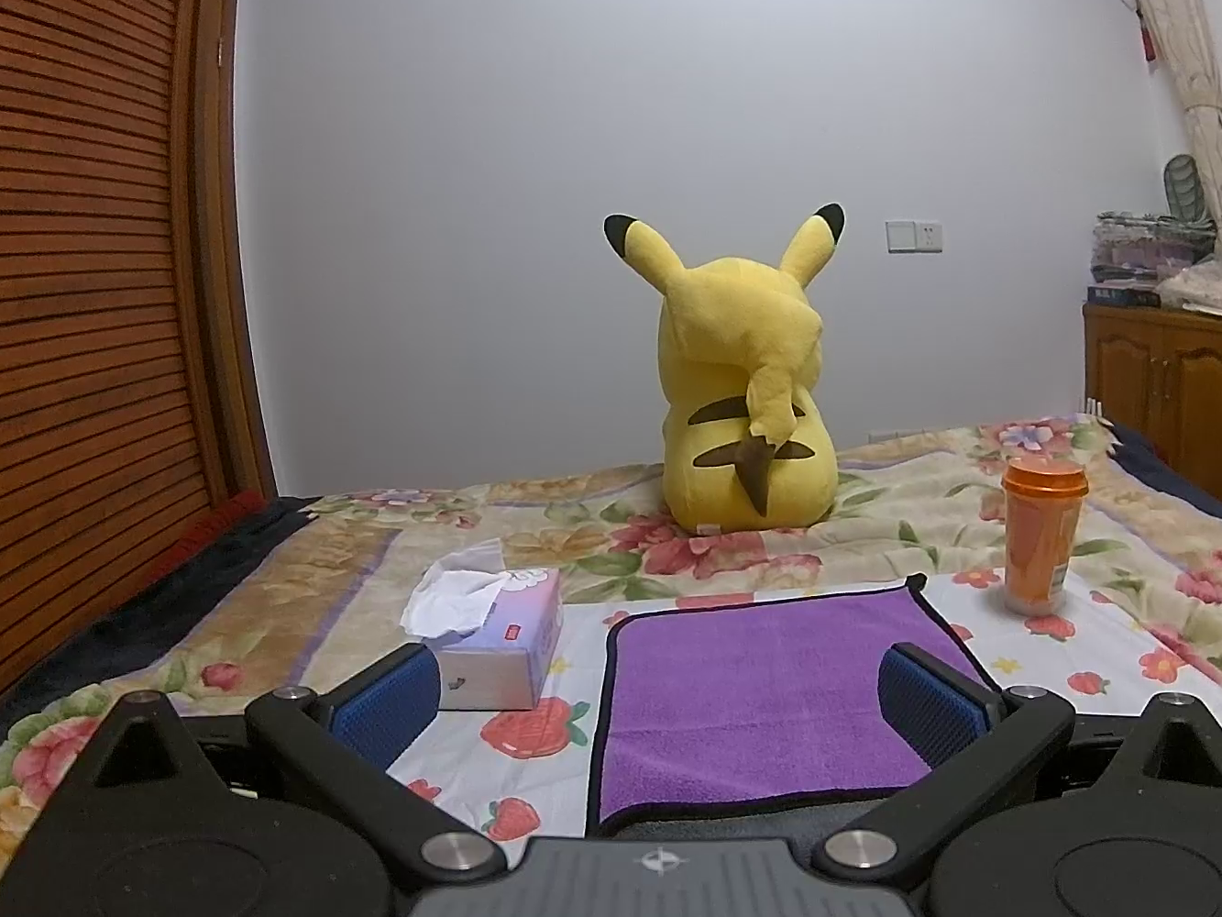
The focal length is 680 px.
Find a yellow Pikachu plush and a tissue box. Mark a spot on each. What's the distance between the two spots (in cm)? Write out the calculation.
Yellow Pikachu plush: at (751, 455), depth: about 82.9 cm
Tissue box: at (497, 666), depth: about 48.8 cm
Difference across the image: about 28.9 cm
Depth difference = 82.9 - 48.8 = 34.1 cm
Straight-line distance = sqrt(difference across the image^2 + depth difference^2) = sqrt(28.9^2 + 34.1^2) = 44.7 cm
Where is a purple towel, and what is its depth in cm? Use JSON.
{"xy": [736, 703], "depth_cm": 48.3}
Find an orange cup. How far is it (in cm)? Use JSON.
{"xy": [1047, 491], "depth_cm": 52.0}
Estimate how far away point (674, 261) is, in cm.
95.2
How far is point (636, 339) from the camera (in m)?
1.84
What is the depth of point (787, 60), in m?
1.62
